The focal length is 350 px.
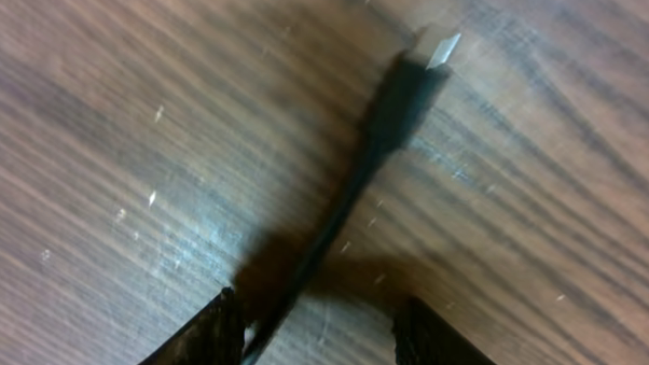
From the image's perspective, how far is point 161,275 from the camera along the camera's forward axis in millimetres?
100

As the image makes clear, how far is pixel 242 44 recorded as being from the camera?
85mm

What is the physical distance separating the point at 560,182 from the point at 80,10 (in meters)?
0.13

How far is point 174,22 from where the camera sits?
8.4 cm

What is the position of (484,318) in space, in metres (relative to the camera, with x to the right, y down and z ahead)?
(0.045, 0.038, 0.097)

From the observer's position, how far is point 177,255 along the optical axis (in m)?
0.10

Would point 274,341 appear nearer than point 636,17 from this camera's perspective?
No

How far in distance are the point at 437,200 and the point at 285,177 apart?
0.130 ft

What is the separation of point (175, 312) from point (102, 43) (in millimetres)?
76

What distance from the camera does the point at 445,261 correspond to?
0.307 ft

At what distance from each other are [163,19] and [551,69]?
0.306 ft

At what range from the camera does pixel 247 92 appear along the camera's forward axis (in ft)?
0.28

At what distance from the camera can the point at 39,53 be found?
8.8cm

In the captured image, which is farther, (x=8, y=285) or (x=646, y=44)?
(x=8, y=285)

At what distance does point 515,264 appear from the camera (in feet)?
0.30

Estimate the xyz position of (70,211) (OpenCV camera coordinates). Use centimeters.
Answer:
(-7.1, 0.8, 9.8)

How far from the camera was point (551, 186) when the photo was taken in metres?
0.09

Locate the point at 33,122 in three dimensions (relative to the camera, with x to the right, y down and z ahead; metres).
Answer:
(-0.077, -0.016, 0.093)

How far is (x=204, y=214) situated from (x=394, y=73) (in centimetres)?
6.1

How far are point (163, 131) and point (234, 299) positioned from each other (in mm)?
47
